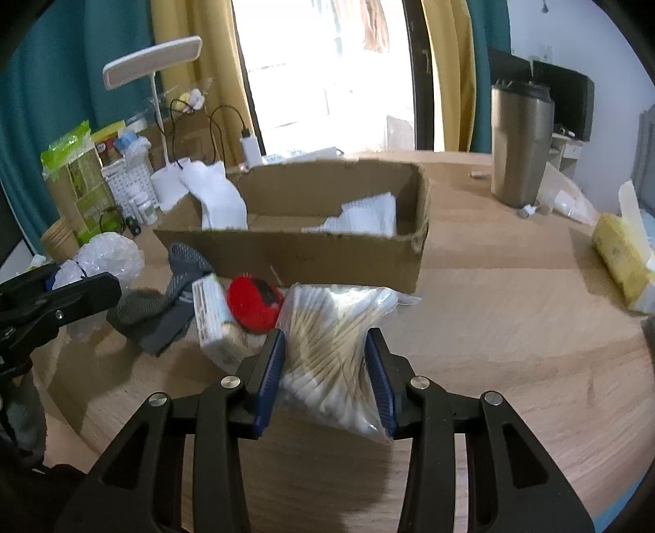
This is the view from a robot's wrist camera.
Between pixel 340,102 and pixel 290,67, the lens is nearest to pixel 290,67.
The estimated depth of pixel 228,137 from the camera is 21.7 inches.
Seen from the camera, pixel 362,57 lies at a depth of 48.3 inches.
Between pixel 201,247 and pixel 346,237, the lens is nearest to pixel 346,237.
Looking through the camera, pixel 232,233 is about 7.1 inches away.
